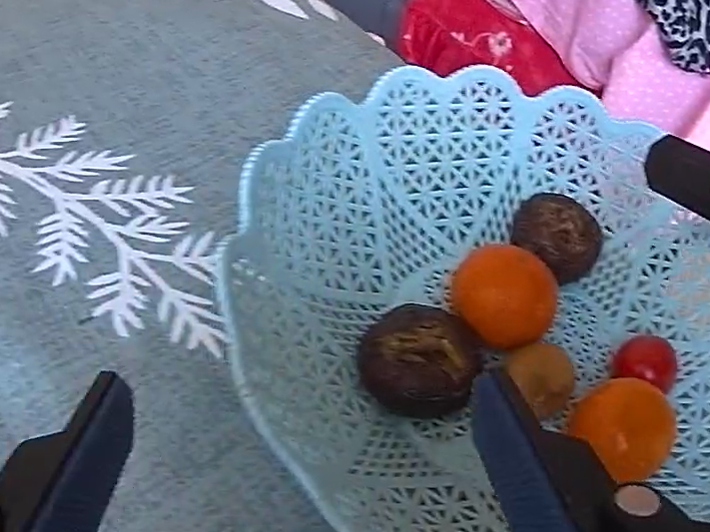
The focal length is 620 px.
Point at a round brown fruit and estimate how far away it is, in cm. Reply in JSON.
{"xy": [416, 355], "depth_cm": 18.4}
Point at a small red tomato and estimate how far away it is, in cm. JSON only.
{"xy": [644, 355], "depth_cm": 19.4}
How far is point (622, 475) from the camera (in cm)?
16.0
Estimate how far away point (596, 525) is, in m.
0.070
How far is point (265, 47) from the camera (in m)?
0.325
